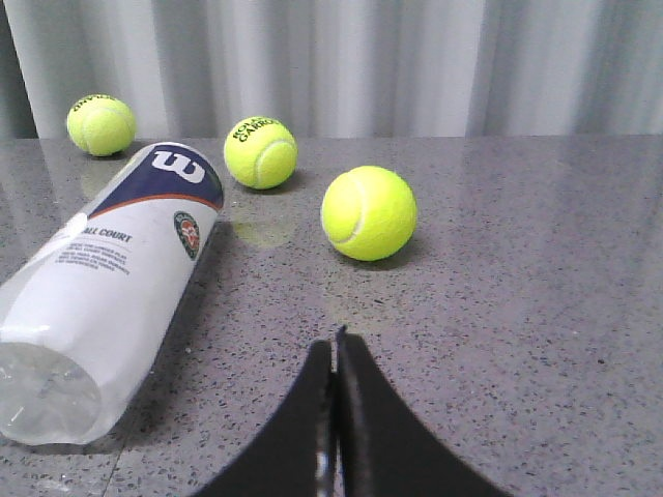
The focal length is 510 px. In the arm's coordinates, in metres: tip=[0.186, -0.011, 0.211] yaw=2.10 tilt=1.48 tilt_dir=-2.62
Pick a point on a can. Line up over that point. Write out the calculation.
Can: pixel (114, 281)
Going straight down, the gripper lands: below the picture
Offset right in the picture ≈ -0.100 m
Offset up in the picture ≈ 0.107 m
Picture right, in the arm's axes = (cos(yaw), sin(yaw)) = (cos(2.10), sin(2.10)) = (-0.505, 0.863)
Picture up, in the arm's axes = (-sin(yaw), cos(yaw)) = (-0.863, -0.505)
Move = offset right * picture right + offset up * picture up = -0.100 * (-0.505, 0.863) + 0.107 * (-0.863, -0.505) = (-0.042, -0.140) m
Goal = tip + move = (0.186, -0.011) + (-0.042, -0.140) = (0.144, -0.151) m
Length of the move = sqrt((-0.042)^2 + (-0.140)^2) = 0.146 m
Already lined up (within 0.02 m)? 0.146 >= 0.02, so no
